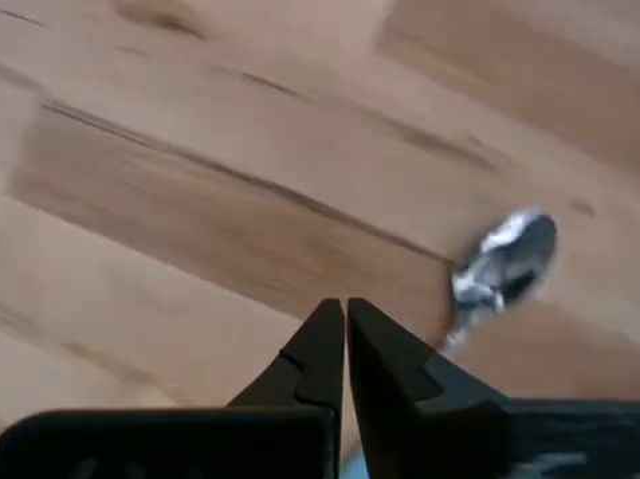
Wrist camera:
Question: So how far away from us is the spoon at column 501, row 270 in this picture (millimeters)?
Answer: 160 millimeters

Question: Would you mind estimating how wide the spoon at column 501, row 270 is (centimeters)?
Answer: 2.6 centimeters

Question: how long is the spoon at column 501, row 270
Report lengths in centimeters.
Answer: 5.1 centimeters

